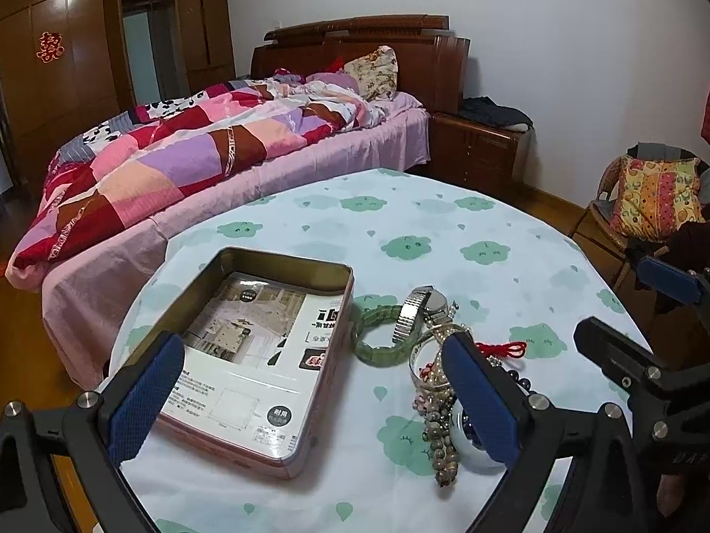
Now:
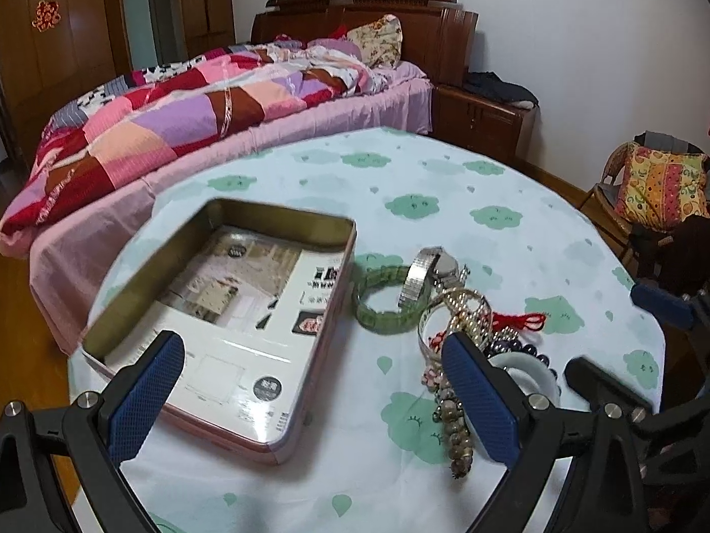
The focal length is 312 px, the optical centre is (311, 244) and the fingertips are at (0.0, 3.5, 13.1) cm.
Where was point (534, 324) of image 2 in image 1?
[516, 351]
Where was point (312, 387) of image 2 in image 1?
[317, 414]
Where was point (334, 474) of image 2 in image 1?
[337, 486]
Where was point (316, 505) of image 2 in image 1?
[322, 512]
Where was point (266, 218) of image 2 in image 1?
[273, 265]
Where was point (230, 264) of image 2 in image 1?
[242, 308]
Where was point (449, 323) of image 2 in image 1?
[437, 355]
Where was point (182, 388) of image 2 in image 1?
[205, 417]
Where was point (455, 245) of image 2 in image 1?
[445, 282]
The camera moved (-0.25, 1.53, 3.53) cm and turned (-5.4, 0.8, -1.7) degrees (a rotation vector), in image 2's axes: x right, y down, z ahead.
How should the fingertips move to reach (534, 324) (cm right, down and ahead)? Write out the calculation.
In image 1: (516, 351)
Lens distortion: too large to triangulate
Depth ≈ 20.6 cm
Right of the camera ≈ 18.7 cm
Down from the camera ≈ 6.7 cm
Offset = (right, down, depth) - fingertips = (18.7, 6.7, 20.6) - (0.0, 3.5, 13.1) = (18.7, 3.2, 7.5) cm
Between the fingers? no
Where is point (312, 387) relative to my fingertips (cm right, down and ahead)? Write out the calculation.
In image 1: (317, 414)
Lens distortion: too large to triangulate
Depth ≈ 17.3 cm
Right of the camera ≈ 0.1 cm
Down from the camera ≈ 8.6 cm
Offset = (right, down, depth) - fingertips = (0.1, 8.6, 17.3) - (0.0, 3.5, 13.1) = (0.1, 5.1, 4.2) cm
Between the fingers? no
